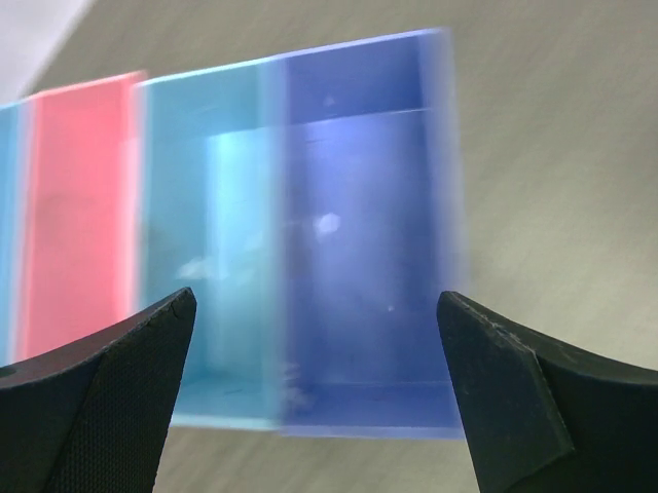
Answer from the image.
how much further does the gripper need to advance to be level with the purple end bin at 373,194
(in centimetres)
9.6 centimeters
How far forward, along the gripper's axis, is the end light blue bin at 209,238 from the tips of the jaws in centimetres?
9.3 centimeters
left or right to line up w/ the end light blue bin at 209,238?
left
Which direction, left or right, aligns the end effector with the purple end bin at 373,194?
right
